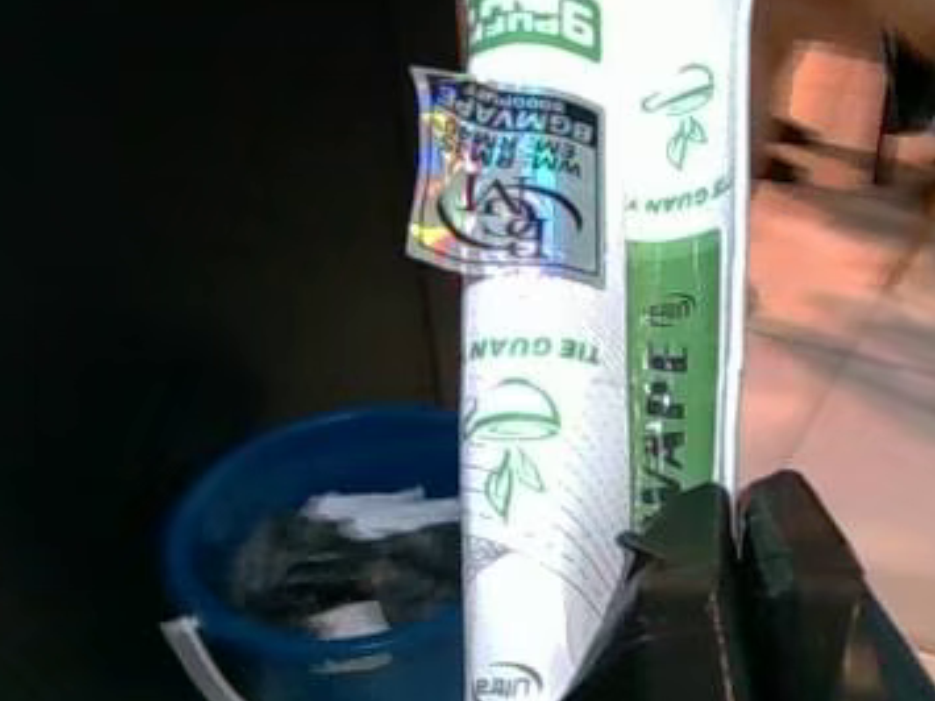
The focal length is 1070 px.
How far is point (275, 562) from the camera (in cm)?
84.6
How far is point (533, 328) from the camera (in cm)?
11.8
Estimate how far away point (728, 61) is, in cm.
13.1
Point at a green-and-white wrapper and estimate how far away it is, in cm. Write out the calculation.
Pixel: (546, 451)
Opposite edges: (462, 450), (628, 452)
Apparent size = sqrt((628 - 462)^2 + (452 - 450)^2) = 166 px
Actual size: about 1.9 cm
Distance = focal length * actual size / apparent size = 1070 * 1.9 / 166 = 12.2 cm
